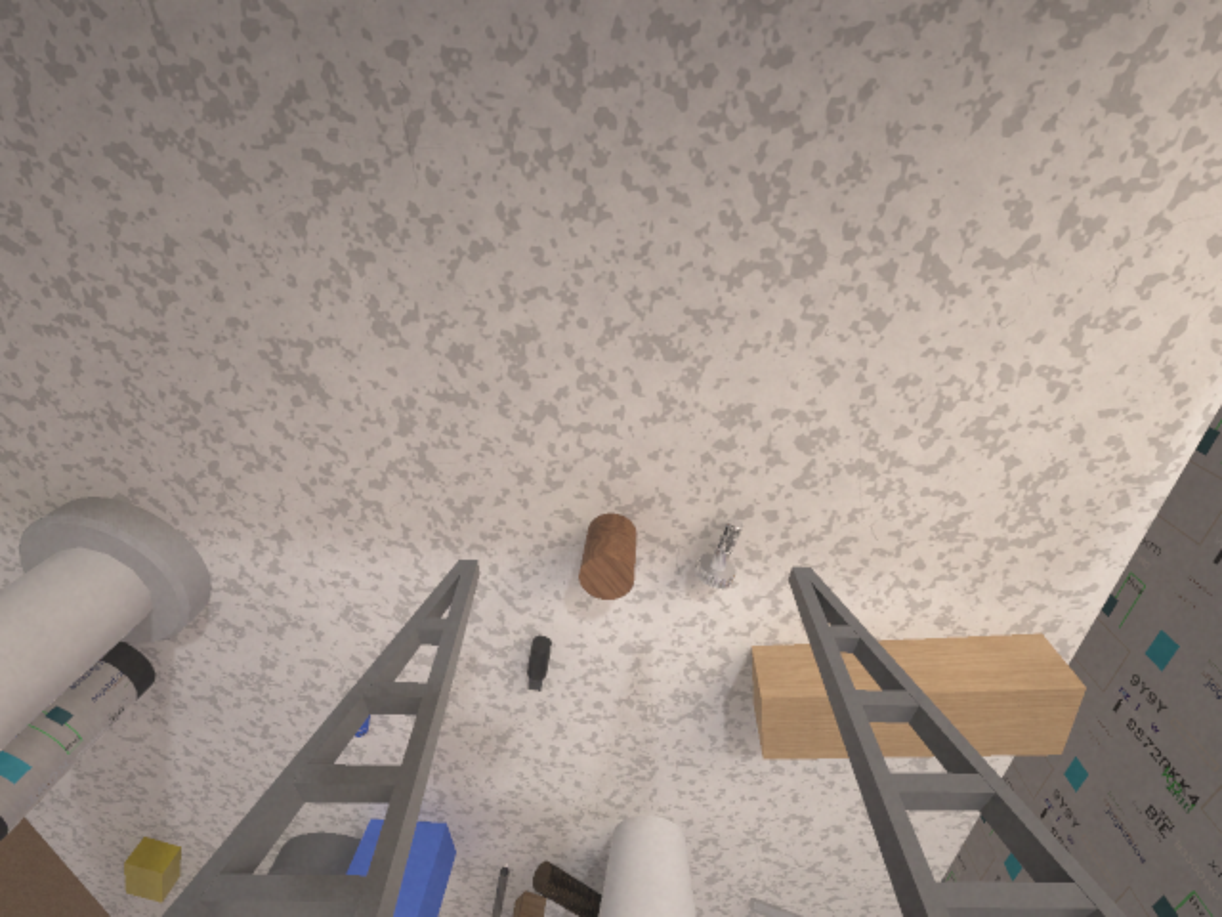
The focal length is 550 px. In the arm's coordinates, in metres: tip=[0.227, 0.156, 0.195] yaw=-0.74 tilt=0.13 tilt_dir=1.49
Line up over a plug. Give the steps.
Plug: at (539, 661)
Where the gripper would land: (644, 404)
Offset right in the image ≈ -0.050 m
Offset up in the image ≈ -0.155 m
Image right, in the arm's axes = (cos(yaw), sin(yaw)) = (cos(-0.74), sin(-0.74)) = (0.738, -0.674)
Image up, in the arm's axes = (-sin(yaw), cos(yaw)) = (0.674, 0.738)
Move = offset right · image right + offset up · image up = -0.050 · (0.738, -0.674) + (-0.155) · (0.674, 0.738) = (-0.141, -0.081) m
Goal = tip + move = (0.227, 0.156) + (-0.141, -0.081) = (0.086, 0.075) m
Distance to move = √((-0.141)² + (-0.081)²) = 0.163 m
Lined up before moving (within 0.02 m)? 0.163 ≥ 0.02, so no
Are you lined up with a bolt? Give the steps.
Bolt: at (718, 562)
Where the gripper would land: (644, 404)
Offset right in the image ≈ 0.041 m
Offset up in the image ≈ -0.074 m
Image right, in the arm's axes = (cos(yaw), sin(yaw)) = (cos(-0.74), sin(-0.74)) = (0.738, -0.674)
Image up, in the arm's axes = (-sin(yaw), cos(yaw)) = (0.674, 0.738)
Move = offset right · image right + offset up · image up = 0.041 · (0.738, -0.674) + (-0.074) · (0.674, 0.738) = (-0.020, -0.082) m
Goal = tip + move = (0.227, 0.156) + (-0.020, -0.082) = (0.207, 0.074) m
Distance to move = √((-0.020)² + (-0.082)²) = 0.084 m
Lined up (within 0.02 m)? 0.084 ≥ 0.02, so no
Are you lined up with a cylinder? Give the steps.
Cylinder: at (610, 556)
Where the gripper would land: (644, 404)
Offset right in the image ≈ -0.011 m
Offset up in the image ≈ -0.059 m
Image right, in the arm's axes = (cos(yaw), sin(yaw)) = (cos(-0.74), sin(-0.74)) = (0.738, -0.674)
Image up, in the arm's axes = (-sin(yaw), cos(yaw)) = (0.674, 0.738)
Move = offset right · image right + offset up · image up = -0.011 · (0.738, -0.674) + (-0.059) · (0.674, 0.738) = (-0.048, -0.036) m
Goal = tip + move = (0.227, 0.156) + (-0.048, -0.036) = (0.179, 0.120) m
Distance to move = √((-0.048)² + (-0.036)²) = 0.060 m
Lined up (within 0.02 m)? 0.060 ≥ 0.02, so no
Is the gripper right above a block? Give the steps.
Block: at (959, 675)
Where the gripper would land: (644, 404)
Offset right in the image ≈ 0.165 m
Offset up in the image ≈ -0.124 m
Image right, in the arm's axes = (cos(yaw), sin(yaw)) = (cos(-0.74), sin(-0.74)) = (0.738, -0.674)
Image up, in the arm's axes = (-sin(yaw), cos(yaw)) = (0.674, 0.738)
Move = offset right · image right + offset up · image up = 0.165 · (0.738, -0.674) + (-0.124) · (0.674, 0.738) = (0.038, -0.203) m
Goal = tip + move = (0.227, 0.156) + (0.038, -0.203) = (0.265, -0.047) m
Distance to move = √(0.038² + (-0.203)²) = 0.207 m
Lined up (within 0.02 m)? 0.207 ≥ 0.02, so no
